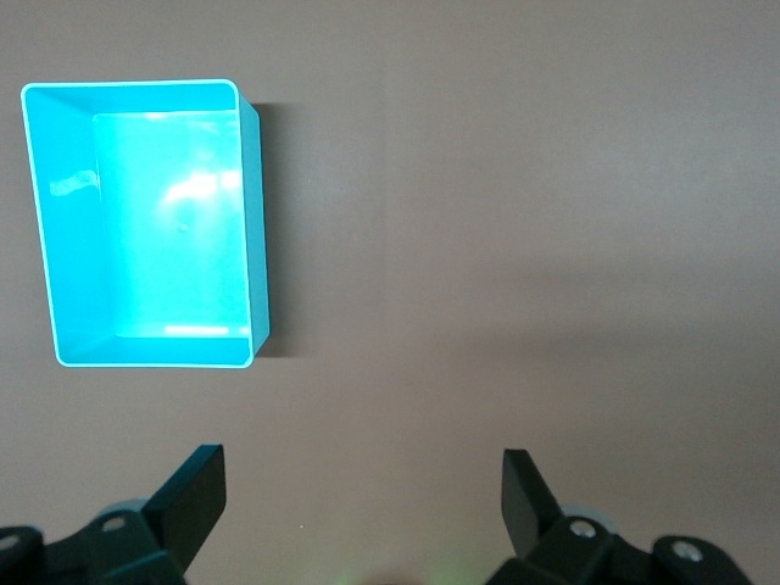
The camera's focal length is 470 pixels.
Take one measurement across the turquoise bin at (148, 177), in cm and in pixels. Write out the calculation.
True size ≈ 32.6 cm
Edges: (139, 81), (153, 366)
Size in the image = sqrt((153 - 139)^2 + (366 - 81)^2) = 285 px
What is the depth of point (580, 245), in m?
0.615
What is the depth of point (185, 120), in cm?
60.7
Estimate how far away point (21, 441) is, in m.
0.694
